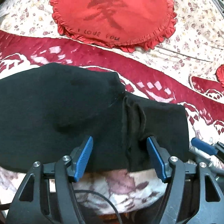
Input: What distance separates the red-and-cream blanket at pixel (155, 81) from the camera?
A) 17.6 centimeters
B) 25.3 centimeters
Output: B) 25.3 centimeters
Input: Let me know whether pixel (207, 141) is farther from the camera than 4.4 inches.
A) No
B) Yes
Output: B) Yes
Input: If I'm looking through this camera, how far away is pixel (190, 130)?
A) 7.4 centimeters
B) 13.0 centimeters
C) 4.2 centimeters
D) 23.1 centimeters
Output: D) 23.1 centimeters
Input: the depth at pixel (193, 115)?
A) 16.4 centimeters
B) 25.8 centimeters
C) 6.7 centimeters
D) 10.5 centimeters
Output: B) 25.8 centimeters
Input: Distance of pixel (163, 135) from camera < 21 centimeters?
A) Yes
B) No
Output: A) Yes
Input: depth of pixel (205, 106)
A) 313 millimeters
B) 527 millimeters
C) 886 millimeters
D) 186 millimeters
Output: A) 313 millimeters
